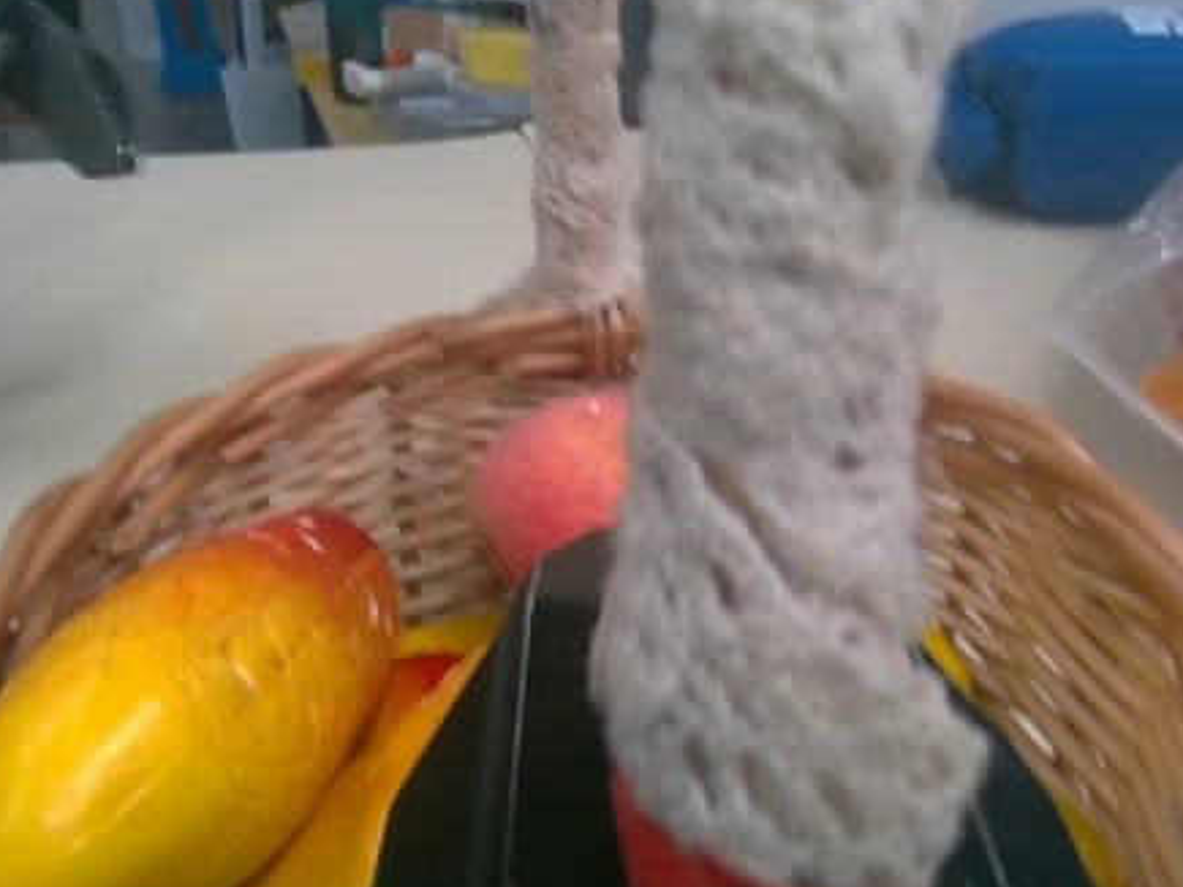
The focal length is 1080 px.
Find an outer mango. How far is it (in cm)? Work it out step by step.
Position in the image: (167, 741)
Edge pixels: (65, 627), (282, 844)
Apparent span = sqrt((282 - 65)^2 + (844 - 627)^2) = 307 px
Actual span ≈ 4.0 cm
Depth = focal length * actual span / apparent span = 1080 * 4.0 / 307 = 14.1 cm
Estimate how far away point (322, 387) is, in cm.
21.2
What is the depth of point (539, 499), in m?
0.21
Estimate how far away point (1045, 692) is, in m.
0.20
